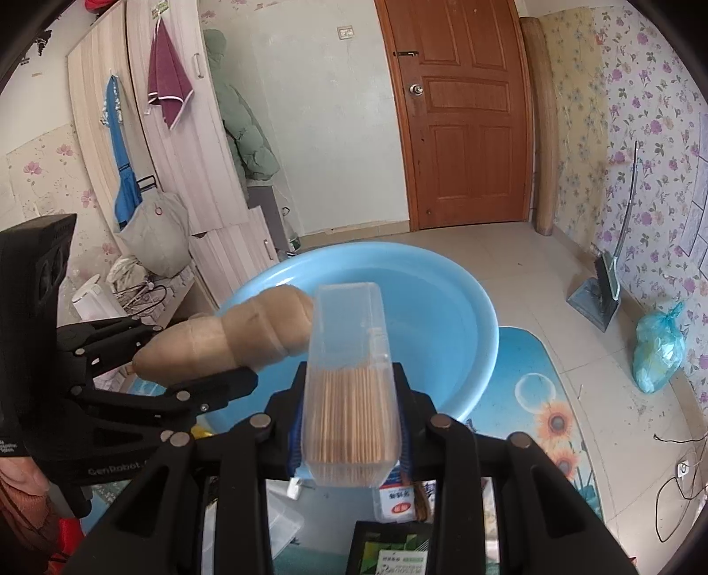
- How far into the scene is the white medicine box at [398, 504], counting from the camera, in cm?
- 14.4 cm.
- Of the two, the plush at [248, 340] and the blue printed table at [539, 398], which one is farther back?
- The blue printed table.
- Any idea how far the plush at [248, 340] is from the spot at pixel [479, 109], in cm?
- 168.7 cm.
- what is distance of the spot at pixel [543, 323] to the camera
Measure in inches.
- 36.1 in.
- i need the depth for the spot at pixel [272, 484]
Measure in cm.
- 17.3 cm.
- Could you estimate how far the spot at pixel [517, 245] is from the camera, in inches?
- 53.8 in.
